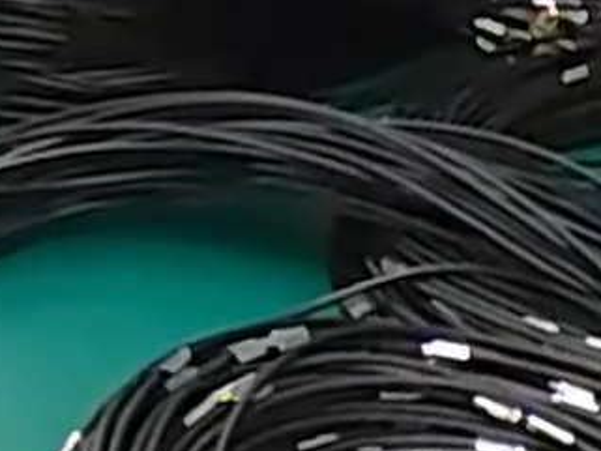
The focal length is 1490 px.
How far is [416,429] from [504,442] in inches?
1.21

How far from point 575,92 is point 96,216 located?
266 mm

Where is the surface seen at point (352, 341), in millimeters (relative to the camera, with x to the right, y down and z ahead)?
(19, 41, 531)

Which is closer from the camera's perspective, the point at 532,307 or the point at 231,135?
the point at 532,307

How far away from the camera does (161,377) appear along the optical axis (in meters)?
0.491

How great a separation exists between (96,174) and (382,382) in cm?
18.5

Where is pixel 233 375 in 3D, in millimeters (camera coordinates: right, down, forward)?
(-23, 50, 502)

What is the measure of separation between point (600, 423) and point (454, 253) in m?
0.114

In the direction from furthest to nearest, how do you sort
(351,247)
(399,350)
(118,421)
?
(351,247) > (399,350) > (118,421)

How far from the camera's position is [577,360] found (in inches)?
22.02

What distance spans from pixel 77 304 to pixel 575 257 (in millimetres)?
203

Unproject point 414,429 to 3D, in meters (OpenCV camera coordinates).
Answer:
(0.039, 0.070, 0.518)

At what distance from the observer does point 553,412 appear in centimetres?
53.0

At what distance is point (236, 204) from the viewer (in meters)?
0.656

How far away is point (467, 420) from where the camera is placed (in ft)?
1.706

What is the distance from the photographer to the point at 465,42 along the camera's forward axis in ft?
2.780

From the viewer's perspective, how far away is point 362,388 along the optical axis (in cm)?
51.8

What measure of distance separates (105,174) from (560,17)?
323mm

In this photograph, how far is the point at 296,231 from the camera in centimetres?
64.8

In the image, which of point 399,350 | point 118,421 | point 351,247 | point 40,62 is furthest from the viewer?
point 40,62

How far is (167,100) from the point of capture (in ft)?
2.094

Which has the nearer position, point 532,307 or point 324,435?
point 324,435

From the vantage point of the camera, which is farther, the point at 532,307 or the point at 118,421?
the point at 532,307
